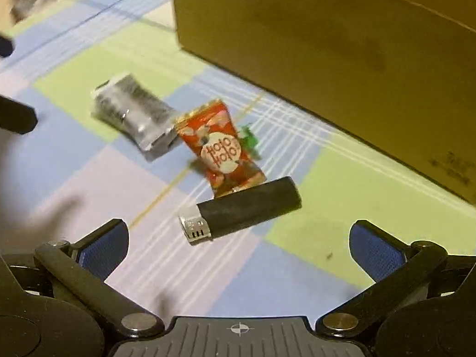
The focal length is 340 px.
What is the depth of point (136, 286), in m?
0.189
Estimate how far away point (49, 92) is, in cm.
31.8
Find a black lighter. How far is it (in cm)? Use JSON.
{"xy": [240, 211], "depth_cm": 22.0}
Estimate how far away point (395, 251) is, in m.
0.094
